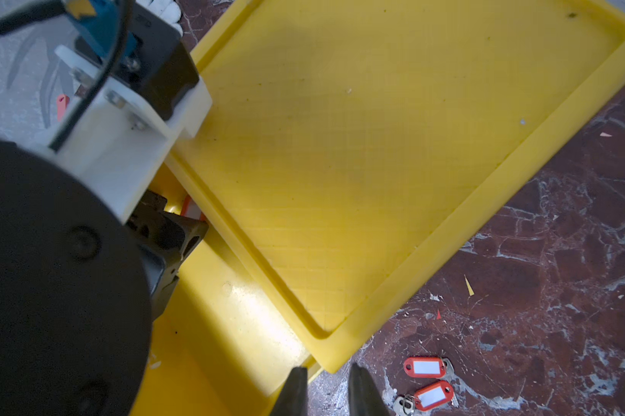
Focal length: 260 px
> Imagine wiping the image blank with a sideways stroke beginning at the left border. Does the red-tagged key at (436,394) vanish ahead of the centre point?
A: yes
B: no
B
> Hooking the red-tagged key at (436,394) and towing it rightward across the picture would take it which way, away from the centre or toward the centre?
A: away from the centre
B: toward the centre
A
